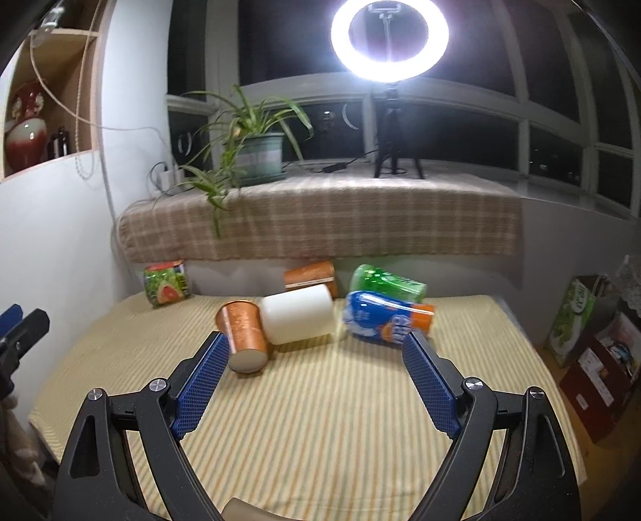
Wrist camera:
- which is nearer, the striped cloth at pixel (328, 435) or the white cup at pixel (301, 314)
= striped cloth
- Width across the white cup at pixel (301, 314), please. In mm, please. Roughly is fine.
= 68
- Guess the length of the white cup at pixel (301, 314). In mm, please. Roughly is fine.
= 96
